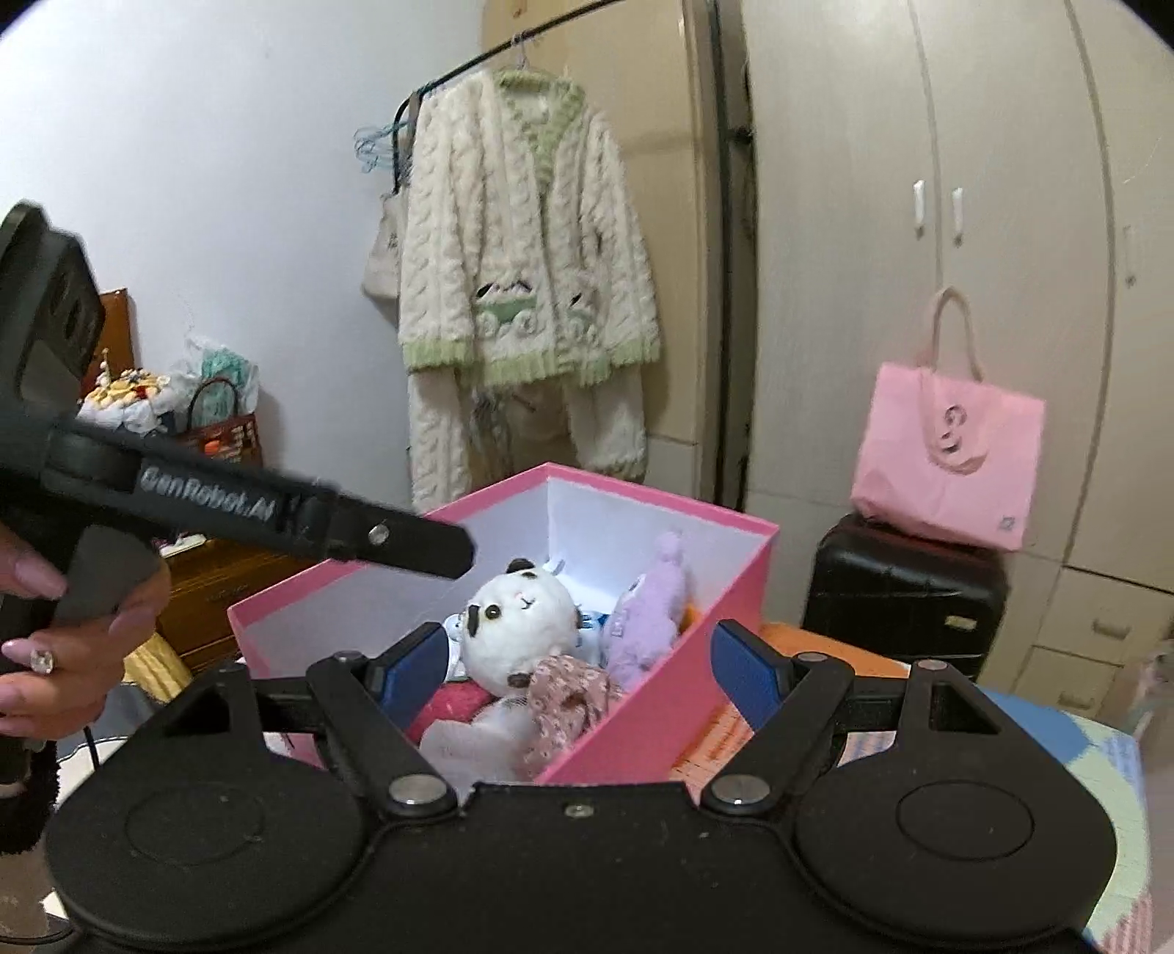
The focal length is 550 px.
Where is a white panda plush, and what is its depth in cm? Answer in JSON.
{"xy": [523, 617], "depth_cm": 29.7}
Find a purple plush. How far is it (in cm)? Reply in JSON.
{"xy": [642, 630], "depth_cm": 30.5}
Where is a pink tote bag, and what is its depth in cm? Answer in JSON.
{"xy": [947, 461], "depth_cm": 74.0}
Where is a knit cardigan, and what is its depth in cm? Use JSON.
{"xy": [527, 276], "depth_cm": 94.4}
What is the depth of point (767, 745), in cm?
6.6
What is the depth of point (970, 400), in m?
0.721
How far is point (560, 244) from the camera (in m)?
0.997
